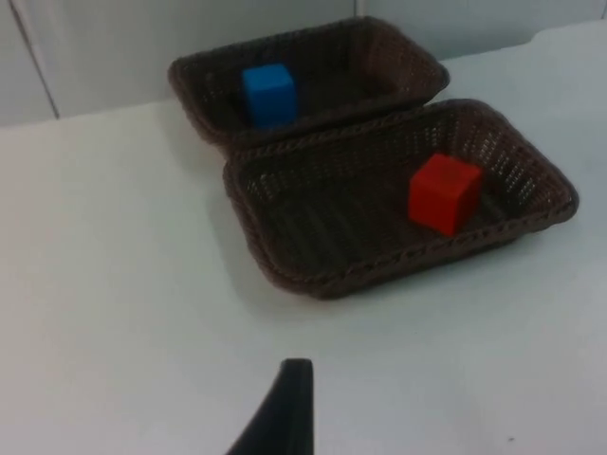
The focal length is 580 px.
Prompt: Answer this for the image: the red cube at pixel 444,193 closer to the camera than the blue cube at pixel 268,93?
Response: Yes.

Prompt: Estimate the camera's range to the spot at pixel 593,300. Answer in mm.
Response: That's 512 millimetres.

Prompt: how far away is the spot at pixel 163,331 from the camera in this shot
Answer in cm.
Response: About 50.2 centimetres.

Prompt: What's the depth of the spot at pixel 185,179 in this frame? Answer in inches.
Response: About 25.6 inches.

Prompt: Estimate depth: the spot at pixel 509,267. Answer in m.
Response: 0.541 metres, roughly.

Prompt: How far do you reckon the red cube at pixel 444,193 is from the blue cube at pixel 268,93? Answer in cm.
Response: That's roughly 24.1 centimetres.

